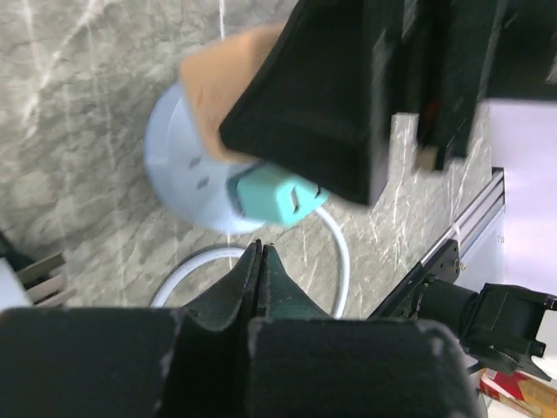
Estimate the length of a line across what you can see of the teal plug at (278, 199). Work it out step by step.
Real size ≈ 4.4 cm
Endpoints: (235, 180), (309, 213)
Apparent size = √((309 − 235)² + (213 − 180)²) = 81 px
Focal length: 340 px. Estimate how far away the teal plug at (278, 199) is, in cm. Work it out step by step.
Depth = focal length × real size ÷ apparent size = 340 × 4.4 ÷ 81 = 18.5 cm
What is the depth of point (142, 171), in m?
0.204
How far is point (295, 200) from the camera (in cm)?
17.9
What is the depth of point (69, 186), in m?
0.182
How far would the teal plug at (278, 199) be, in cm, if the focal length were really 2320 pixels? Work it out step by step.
Depth = focal length × real size ÷ apparent size = 2320 × 4.4 ÷ 81 = 126.0 cm
